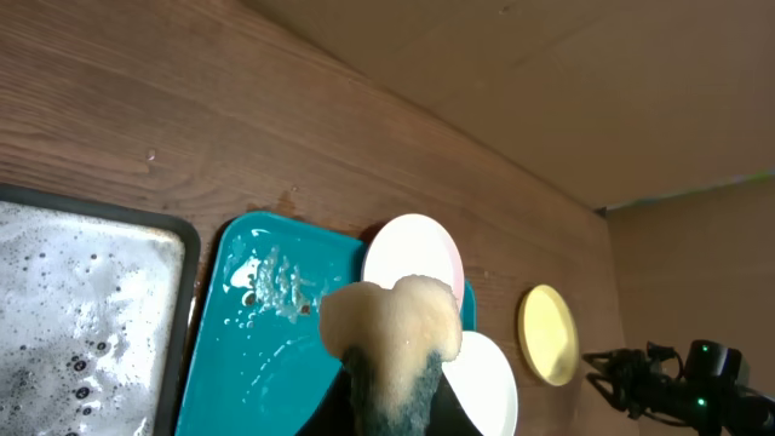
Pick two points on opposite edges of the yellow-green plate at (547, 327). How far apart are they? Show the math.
Real size ≈ 19.3 cm
Edges: (536, 287), (560, 385)
Size in the image = sqrt((560 - 536)^2 + (385 - 287)^2) = 101 px
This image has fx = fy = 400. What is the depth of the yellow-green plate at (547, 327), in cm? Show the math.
Depth = focal length * real size / size in the image = 400 * 19.3 / 101 = 76.4 cm
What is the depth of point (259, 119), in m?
0.48
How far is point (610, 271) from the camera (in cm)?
106.7
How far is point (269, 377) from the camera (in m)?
0.41
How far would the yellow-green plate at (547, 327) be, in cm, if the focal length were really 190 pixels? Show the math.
Depth = focal length * real size / size in the image = 190 * 19.3 / 101 = 36.3 cm
